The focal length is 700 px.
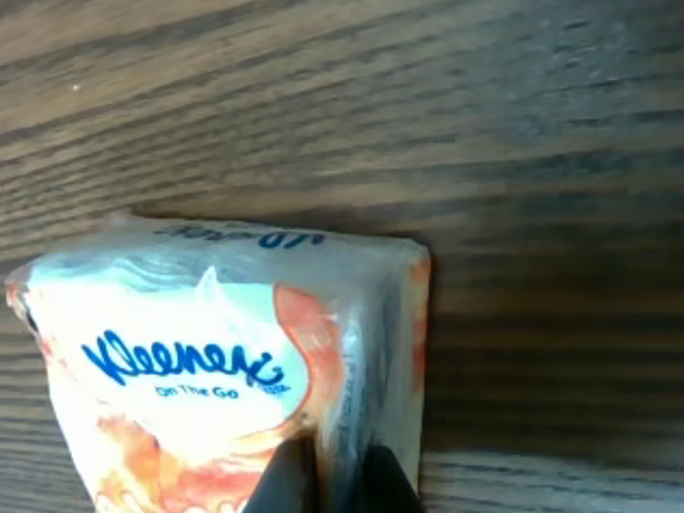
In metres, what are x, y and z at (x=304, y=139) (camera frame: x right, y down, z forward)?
(-0.005, -0.016, 0.094)

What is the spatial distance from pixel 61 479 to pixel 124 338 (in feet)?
0.252

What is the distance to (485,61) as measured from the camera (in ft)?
0.258

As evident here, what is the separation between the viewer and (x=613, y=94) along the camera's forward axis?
74mm

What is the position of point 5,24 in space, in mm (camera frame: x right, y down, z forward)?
(-54, -37, 111)

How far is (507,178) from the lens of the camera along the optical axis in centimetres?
8.3

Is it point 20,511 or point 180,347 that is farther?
point 20,511

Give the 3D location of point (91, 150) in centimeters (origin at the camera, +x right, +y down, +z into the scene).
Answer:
(-4.0, -1.7, 11.2)

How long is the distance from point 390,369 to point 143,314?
0.108 feet

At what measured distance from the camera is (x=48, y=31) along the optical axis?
0.107 meters

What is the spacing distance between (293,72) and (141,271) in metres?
0.033

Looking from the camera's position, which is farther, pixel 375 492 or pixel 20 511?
pixel 20 511

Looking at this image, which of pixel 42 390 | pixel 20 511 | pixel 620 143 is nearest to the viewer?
pixel 620 143

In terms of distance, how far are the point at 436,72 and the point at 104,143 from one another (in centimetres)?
5.7

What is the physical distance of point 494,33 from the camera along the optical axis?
0.077 meters

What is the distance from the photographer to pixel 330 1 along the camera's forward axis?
0.277 ft

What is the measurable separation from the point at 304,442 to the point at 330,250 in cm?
2.4

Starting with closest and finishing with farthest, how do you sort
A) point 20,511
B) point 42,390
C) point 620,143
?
point 620,143 → point 42,390 → point 20,511

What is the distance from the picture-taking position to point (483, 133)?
0.082 meters

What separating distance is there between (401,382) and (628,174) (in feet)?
0.128

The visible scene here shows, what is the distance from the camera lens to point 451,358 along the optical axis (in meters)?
0.096

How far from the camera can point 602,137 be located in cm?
7.6
